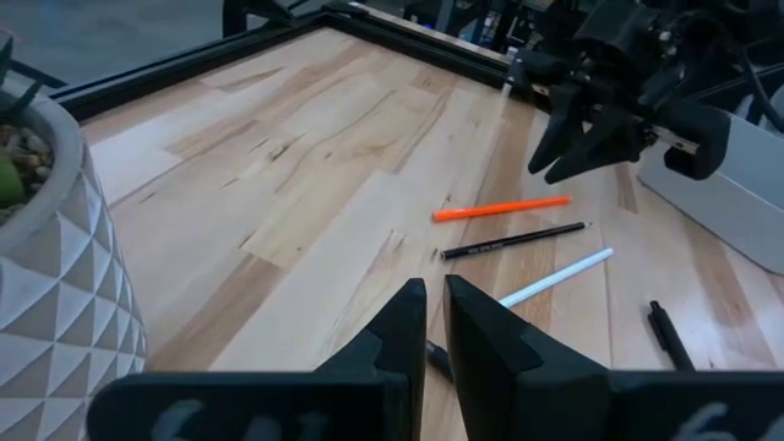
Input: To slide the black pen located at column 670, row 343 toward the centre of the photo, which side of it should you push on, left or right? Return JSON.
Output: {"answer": "right"}
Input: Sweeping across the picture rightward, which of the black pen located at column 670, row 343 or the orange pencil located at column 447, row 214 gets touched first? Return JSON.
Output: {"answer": "the orange pencil"}
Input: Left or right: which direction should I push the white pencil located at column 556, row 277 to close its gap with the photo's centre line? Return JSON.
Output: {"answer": "left"}
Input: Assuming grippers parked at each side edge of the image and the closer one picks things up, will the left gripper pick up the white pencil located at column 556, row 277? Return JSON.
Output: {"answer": "no"}
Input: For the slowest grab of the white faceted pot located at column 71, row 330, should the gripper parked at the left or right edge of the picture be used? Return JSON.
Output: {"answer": "right"}
